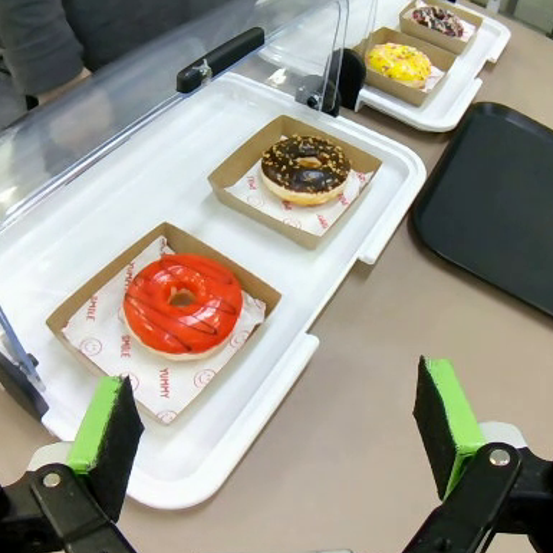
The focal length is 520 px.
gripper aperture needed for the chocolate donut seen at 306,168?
Around 0.093 m.
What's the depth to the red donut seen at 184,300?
Around 0.413 m.
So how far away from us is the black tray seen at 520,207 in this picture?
Around 0.564 m.
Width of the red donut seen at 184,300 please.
Around 0.090 m.
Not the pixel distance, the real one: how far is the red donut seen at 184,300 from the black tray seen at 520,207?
Around 0.414 m.
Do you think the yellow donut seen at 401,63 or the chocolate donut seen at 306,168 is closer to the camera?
The chocolate donut.
